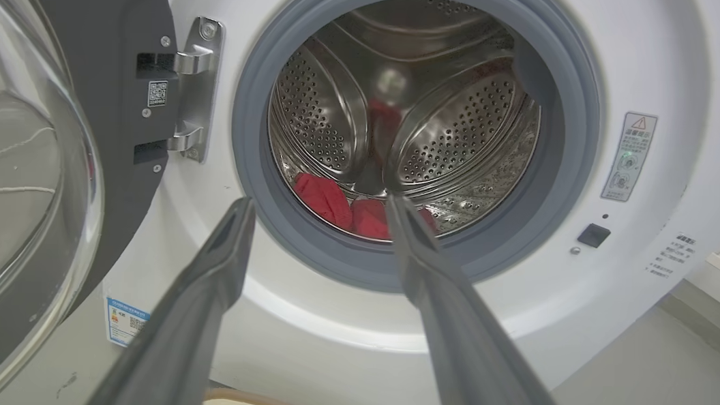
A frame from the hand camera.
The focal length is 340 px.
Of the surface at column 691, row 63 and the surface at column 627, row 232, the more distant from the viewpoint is the surface at column 627, row 232.
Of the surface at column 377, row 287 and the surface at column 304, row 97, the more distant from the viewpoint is the surface at column 304, row 97.
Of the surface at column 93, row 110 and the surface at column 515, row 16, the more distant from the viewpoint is the surface at column 515, row 16.
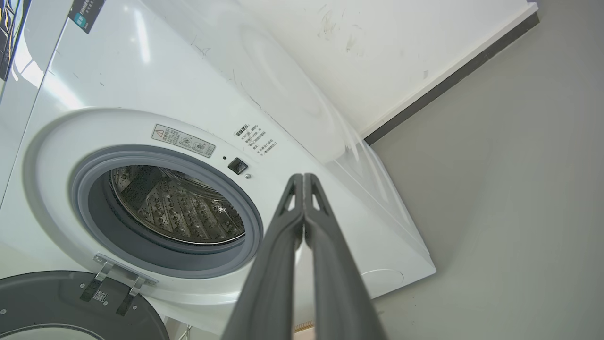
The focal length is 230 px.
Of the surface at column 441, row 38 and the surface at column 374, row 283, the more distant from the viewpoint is the surface at column 441, row 38.
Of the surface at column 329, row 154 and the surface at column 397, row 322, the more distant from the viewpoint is the surface at column 397, row 322.
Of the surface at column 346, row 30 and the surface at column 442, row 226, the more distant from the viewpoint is the surface at column 346, row 30.
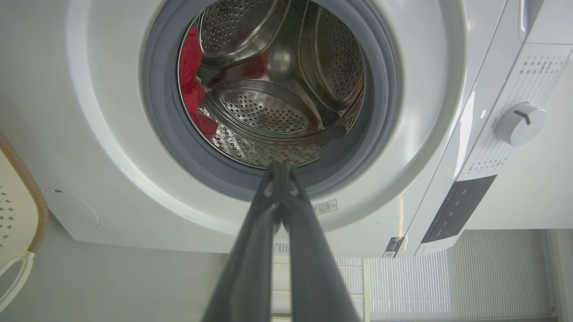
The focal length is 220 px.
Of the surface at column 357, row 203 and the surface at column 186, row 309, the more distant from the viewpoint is the surface at column 186, row 309.
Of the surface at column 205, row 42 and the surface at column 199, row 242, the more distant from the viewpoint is the surface at column 205, row 42.
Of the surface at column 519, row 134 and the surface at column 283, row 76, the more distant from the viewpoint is the surface at column 283, row 76.
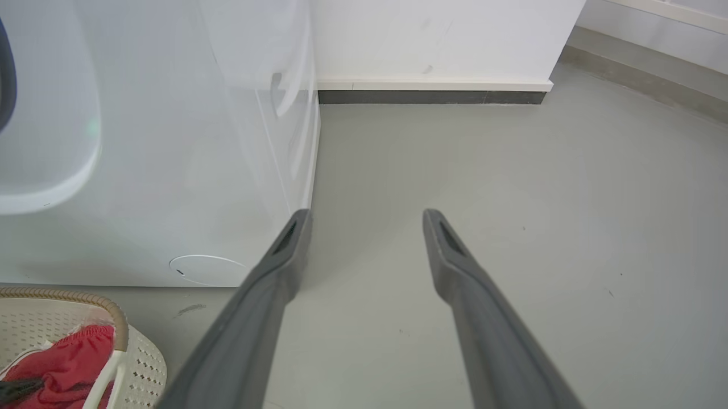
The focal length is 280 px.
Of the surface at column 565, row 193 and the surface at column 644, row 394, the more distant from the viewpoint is the surface at column 565, row 193.
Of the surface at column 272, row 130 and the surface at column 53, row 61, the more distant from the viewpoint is the surface at column 272, row 130.
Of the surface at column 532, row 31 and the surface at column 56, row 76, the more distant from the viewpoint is the surface at column 532, row 31.
